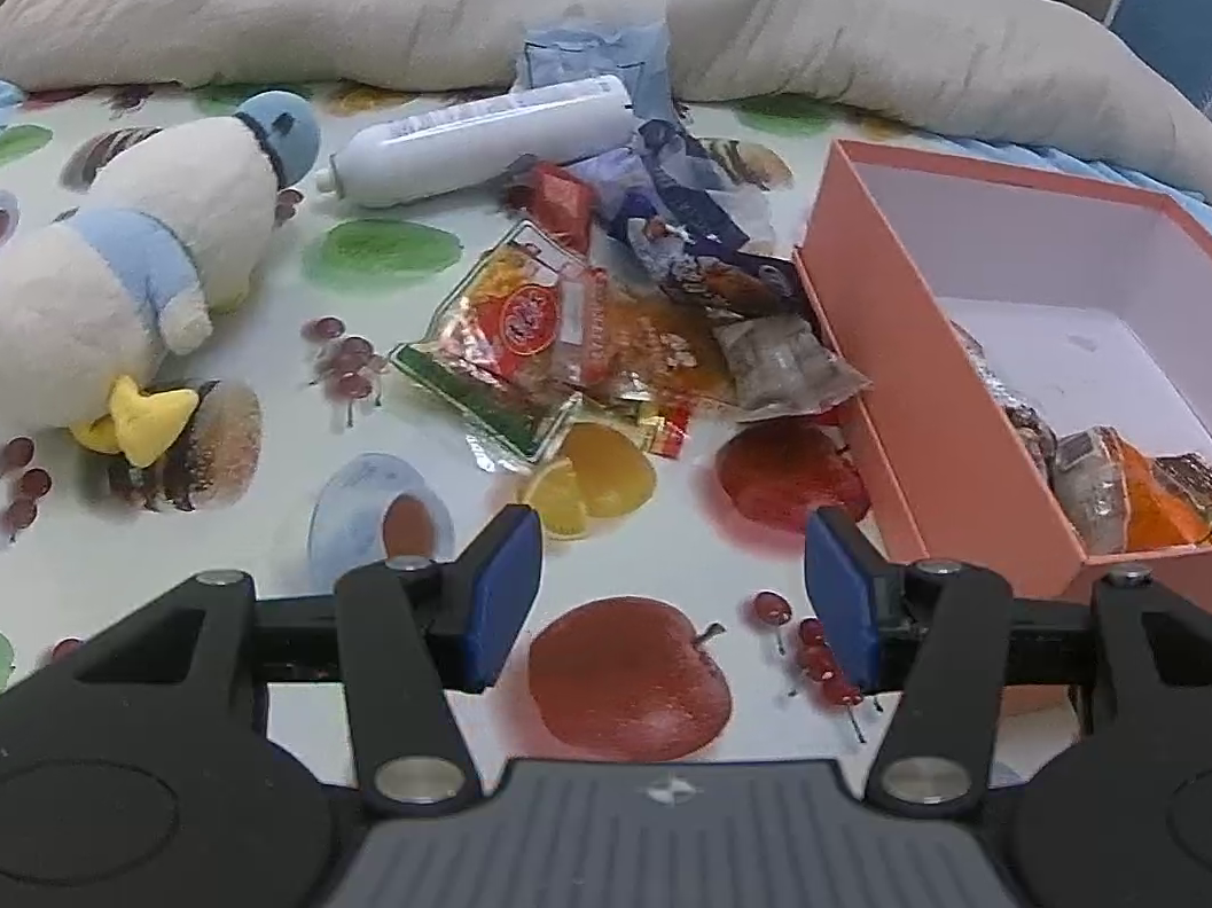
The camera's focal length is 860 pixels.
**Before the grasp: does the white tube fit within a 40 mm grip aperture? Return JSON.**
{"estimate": false}

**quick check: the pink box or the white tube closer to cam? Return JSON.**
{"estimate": "white tube"}

